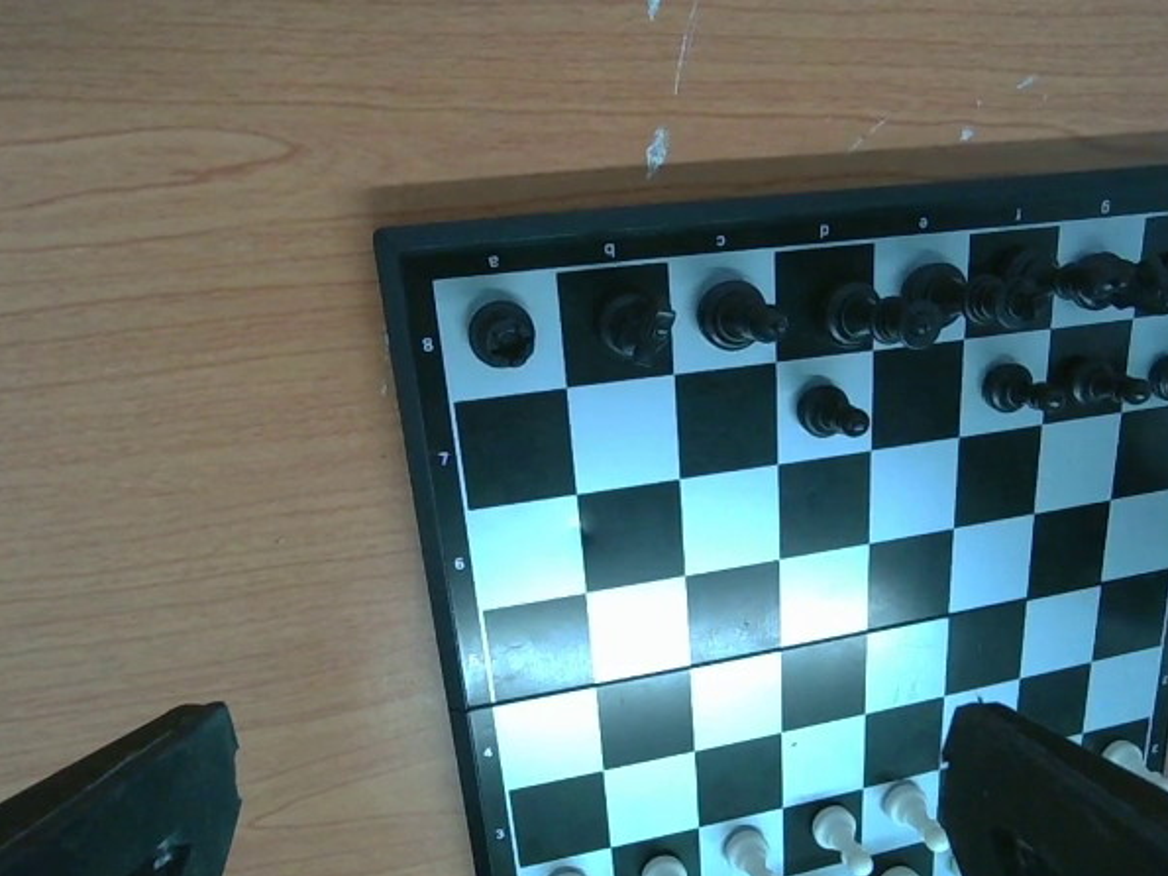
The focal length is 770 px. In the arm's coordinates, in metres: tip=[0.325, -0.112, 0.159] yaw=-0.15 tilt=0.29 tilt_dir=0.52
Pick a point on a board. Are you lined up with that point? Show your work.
Board: at (831, 590)
Going straight down, the gripper lands at: (486, 482)
Gap right in the image ≈ 0.111 m
Gap up in the image ≈ -0.043 m
Image right, in the arm's axes = (cos(yaw), sin(yaw)) = (cos(-0.15), sin(-0.15)) = (0.989, -0.149)
Image up, in the arm's axes = (-sin(yaw), cos(yaw)) = (0.149, 0.989)
Move = gap right × image right + gap up × image up = 0.111 × (0.989, -0.149) + (-0.043) × (0.149, 0.989) = (0.103, -0.059) m
Target = tip + move = (0.325, -0.112) + (0.103, -0.059) = (0.428, -0.171) m
Distance to move = √(0.103² + (-0.059)²) = 0.119 m
Lined up (within 0.02 m)? 0.119 ≥ 0.02, so no
